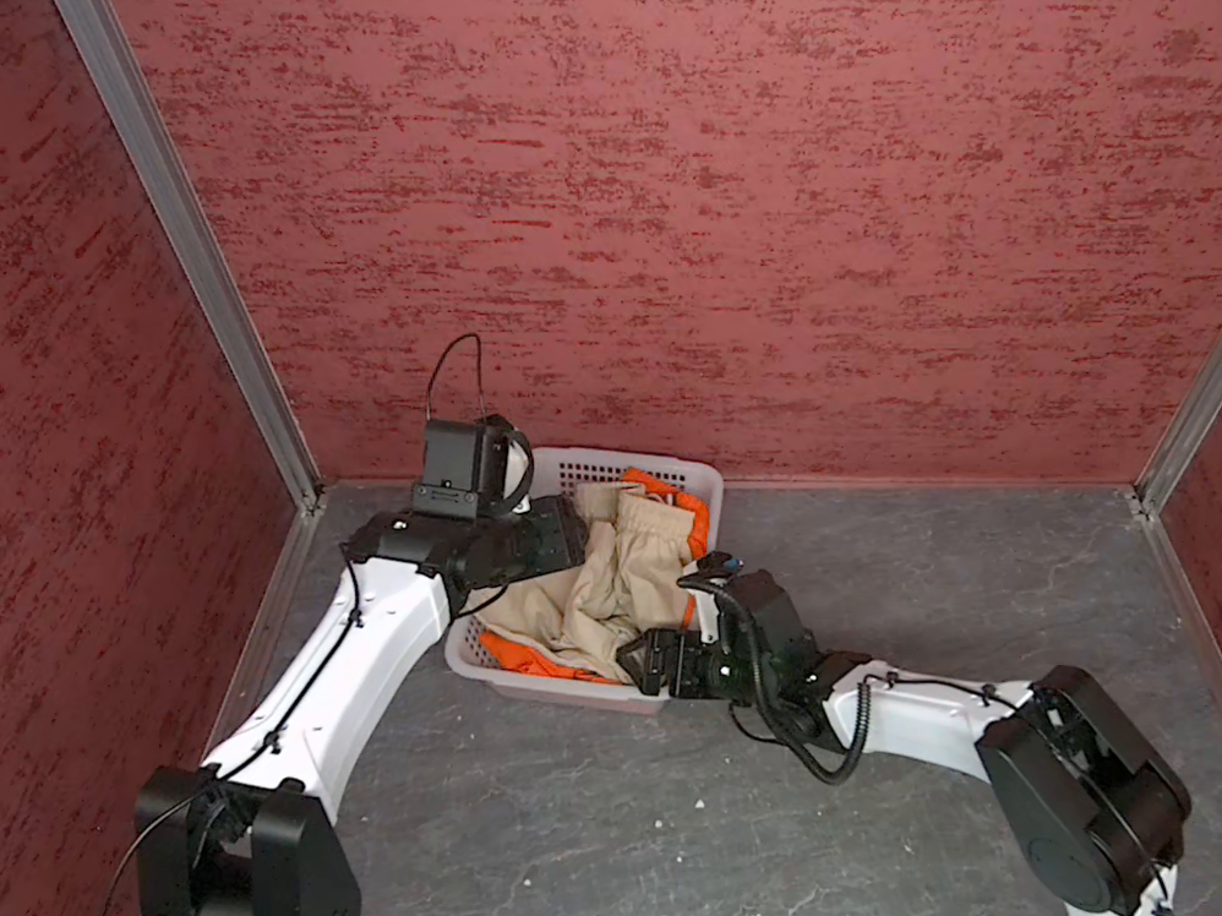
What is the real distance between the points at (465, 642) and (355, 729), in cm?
45.2
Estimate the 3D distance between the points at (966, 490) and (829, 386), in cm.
27.0
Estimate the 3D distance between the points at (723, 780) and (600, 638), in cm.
20.3
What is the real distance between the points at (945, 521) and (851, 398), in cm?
21.5
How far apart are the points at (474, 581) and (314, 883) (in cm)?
23.9
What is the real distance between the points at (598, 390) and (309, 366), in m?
0.366
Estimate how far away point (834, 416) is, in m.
1.176
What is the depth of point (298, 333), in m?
1.091
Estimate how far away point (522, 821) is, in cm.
92.6
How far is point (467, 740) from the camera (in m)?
0.989
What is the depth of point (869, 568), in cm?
115.4
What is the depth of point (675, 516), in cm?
97.9
